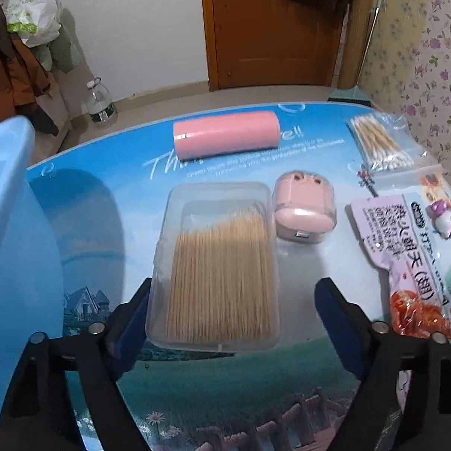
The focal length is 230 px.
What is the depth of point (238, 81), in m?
1.313
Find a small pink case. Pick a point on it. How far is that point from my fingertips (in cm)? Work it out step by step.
Where the fingertips would meet: at (237, 278), depth ≈ 13.1 cm
Small pink case: at (304, 197), depth ≈ 13.1 cm
Forward = object depth - fingertip depth = 13.1 - 13.1 = 0.0 cm
Right of the fingertips ≈ 3.9 cm
Down from the fingertips ≈ -4.7 cm
Total distance = √(forward² + right² + down²) = √(0.0² + 3.9² + (-4.7)²) = 6.1 cm
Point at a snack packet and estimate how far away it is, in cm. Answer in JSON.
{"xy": [397, 236], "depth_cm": 13.5}
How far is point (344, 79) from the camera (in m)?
1.247
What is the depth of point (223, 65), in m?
1.194
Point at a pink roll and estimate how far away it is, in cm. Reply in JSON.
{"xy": [243, 131], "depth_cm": 17.5}
